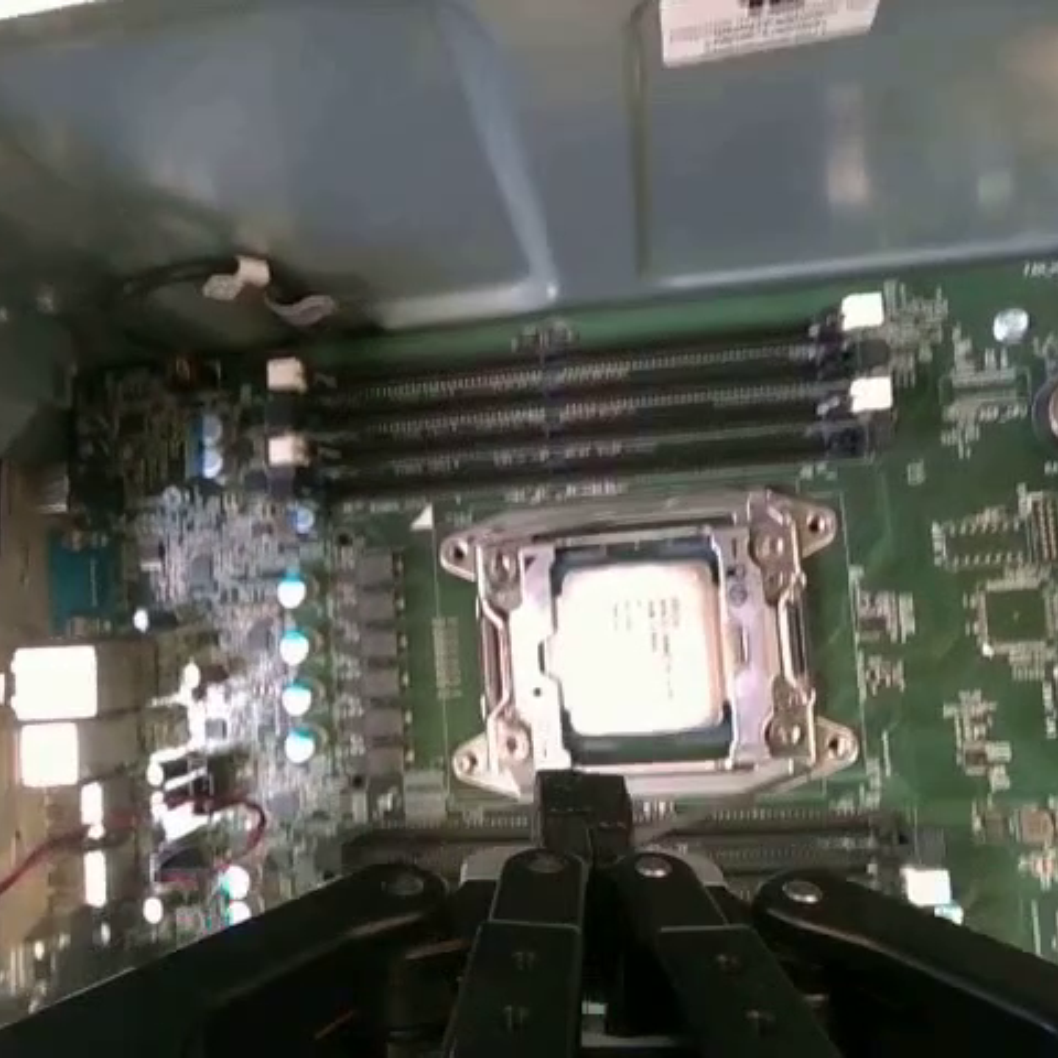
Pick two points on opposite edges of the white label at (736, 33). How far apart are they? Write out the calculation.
Physical size ≈ 3.1 cm
Edge pixels: (662, 33), (867, 33)
Size in pixels = 867 − 662 = 205 px
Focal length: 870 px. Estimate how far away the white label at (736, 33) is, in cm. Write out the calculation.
Distance from the camera = focal length × physical size / size in pixels = 870 × 3.1 / 205 = 13.2 cm
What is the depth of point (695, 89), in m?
0.138
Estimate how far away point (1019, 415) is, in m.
0.216
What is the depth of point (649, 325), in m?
0.230
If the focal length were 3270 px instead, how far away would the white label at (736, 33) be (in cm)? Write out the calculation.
Distance from the camera = focal length × physical size / size in pixels = 3270 × 3.1 / 205 = 49.4 cm
